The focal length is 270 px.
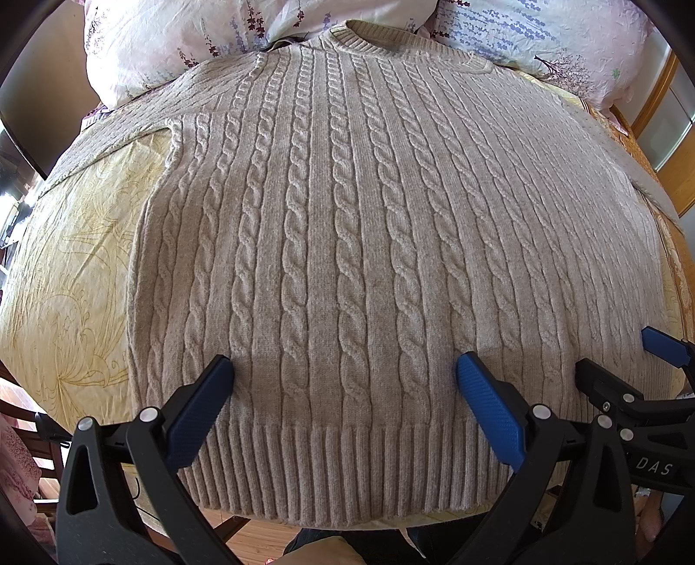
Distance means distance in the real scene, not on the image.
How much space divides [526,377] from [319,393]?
9.8 centimetres

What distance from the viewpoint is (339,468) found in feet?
0.30

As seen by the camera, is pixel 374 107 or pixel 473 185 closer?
pixel 473 185

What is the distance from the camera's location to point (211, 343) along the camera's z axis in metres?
0.11

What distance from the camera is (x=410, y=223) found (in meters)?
0.13

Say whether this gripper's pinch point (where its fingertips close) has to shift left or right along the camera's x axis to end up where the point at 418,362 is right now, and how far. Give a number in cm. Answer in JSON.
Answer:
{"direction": "right", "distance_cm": 3.1}

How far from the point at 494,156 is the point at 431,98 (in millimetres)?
84

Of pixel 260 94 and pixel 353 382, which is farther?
pixel 260 94

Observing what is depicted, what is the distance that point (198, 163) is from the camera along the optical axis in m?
0.15

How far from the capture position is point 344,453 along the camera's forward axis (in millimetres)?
94

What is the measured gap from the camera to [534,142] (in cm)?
16.6

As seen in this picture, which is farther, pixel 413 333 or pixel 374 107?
pixel 374 107

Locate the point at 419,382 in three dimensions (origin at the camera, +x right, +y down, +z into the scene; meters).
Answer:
(0.031, 0.041, 0.104)

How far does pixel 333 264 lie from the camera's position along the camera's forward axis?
123mm

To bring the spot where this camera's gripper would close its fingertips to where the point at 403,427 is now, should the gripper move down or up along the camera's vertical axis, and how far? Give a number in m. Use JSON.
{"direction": "down", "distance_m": 0.025}

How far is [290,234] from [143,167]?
0.550 ft

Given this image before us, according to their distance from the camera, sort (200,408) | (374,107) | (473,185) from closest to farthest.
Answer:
(200,408) < (473,185) < (374,107)

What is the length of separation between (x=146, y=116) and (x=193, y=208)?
212mm

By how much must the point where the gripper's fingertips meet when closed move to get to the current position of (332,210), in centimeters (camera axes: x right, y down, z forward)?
(-0.6, -7.3, 0.4)

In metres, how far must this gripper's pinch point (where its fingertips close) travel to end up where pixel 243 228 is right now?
0.08

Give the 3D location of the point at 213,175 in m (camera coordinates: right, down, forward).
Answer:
(-0.084, -0.069, 0.143)

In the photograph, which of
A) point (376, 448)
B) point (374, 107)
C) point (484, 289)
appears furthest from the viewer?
point (374, 107)

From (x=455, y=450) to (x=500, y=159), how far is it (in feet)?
0.61

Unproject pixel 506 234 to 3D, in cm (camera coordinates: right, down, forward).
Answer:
(9.1, -2.9, 13.0)

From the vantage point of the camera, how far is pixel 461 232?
130 millimetres

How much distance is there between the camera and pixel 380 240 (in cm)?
12.8

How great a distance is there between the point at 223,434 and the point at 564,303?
18.8 cm
